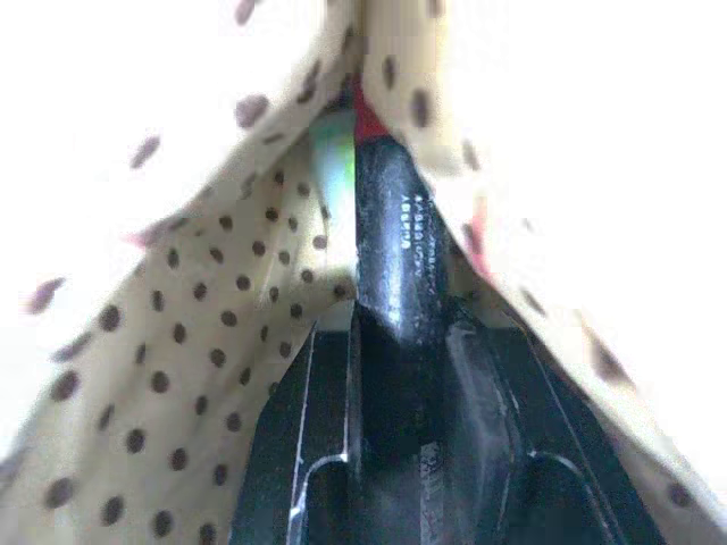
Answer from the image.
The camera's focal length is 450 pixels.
The z-distance from the camera to the spot at pixel <391, 420> is 8 centimeters.
Relative to the camera, the dark barrel seen at <392, 227> sits at a depth of 8 centimeters.
The distance of the dark barrel seen at <392, 227> from the spot at pixel <427, 518> is about 5 centimeters.
